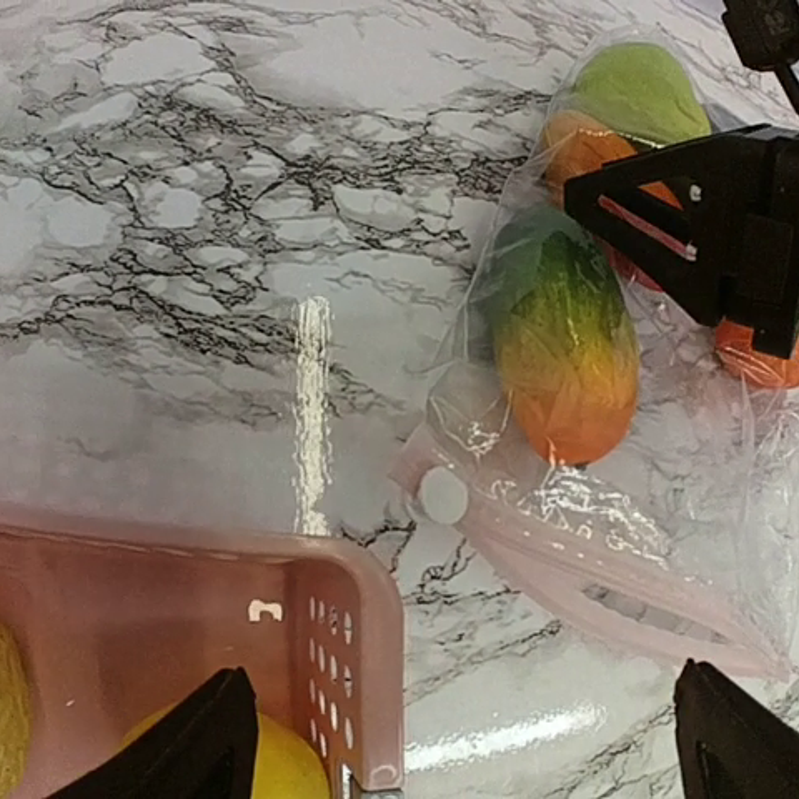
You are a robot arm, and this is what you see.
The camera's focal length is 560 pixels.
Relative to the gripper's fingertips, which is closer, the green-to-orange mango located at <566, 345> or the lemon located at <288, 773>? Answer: The lemon.
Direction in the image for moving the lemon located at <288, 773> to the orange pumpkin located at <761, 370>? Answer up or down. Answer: Up.
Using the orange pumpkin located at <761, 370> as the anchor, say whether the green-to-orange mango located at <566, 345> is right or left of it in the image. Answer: Left.
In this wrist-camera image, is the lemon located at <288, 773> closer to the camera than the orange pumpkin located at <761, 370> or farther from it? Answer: Closer.
